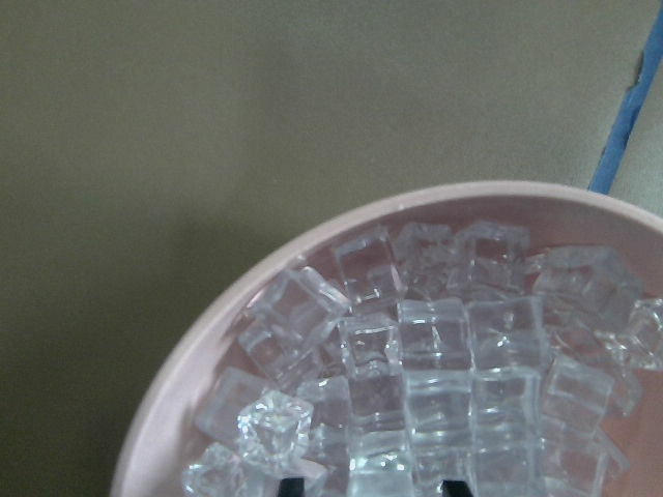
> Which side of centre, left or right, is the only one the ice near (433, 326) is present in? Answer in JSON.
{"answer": "right"}
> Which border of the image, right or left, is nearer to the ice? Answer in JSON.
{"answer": "right"}
